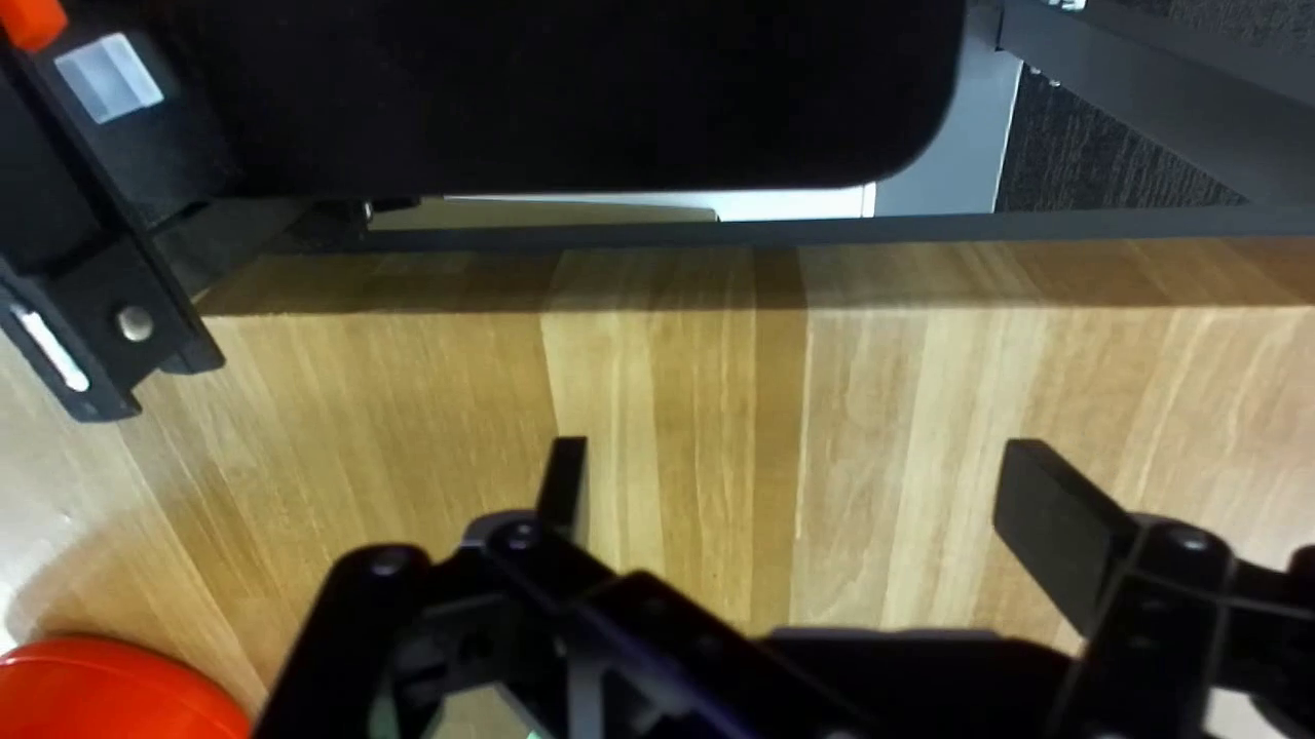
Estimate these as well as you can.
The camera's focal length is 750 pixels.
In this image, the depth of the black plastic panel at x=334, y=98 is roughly 16.3 centimetres.
